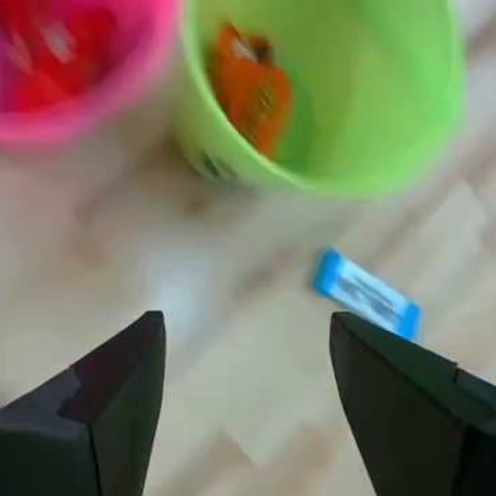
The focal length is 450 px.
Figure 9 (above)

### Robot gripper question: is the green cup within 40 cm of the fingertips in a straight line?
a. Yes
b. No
a.

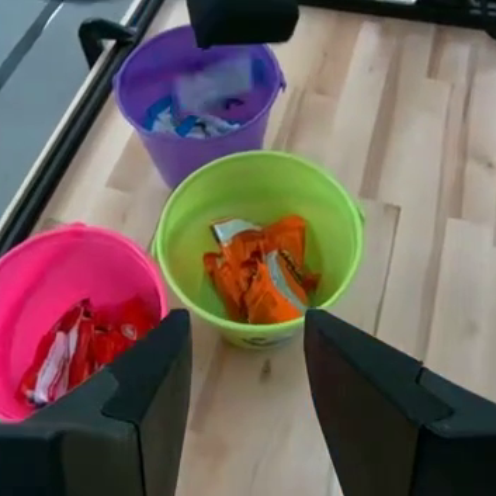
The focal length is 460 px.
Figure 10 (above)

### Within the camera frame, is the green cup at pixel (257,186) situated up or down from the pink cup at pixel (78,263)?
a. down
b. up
b.

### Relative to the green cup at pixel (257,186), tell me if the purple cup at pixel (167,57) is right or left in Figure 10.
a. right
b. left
b.

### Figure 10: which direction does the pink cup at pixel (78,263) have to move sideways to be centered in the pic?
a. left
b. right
b.

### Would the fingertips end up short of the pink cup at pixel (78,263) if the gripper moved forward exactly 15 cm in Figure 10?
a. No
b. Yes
b.

